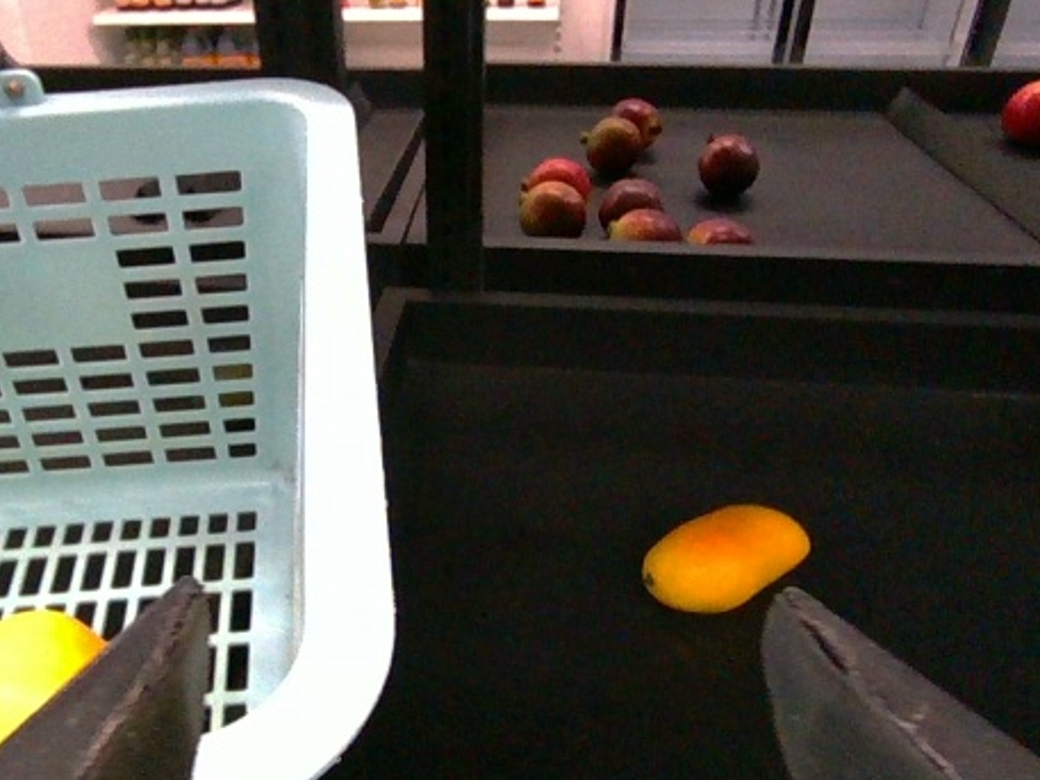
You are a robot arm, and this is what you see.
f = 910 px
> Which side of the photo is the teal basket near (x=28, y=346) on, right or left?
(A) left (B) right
(A) left
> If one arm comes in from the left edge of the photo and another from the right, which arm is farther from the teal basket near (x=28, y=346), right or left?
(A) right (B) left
(A) right
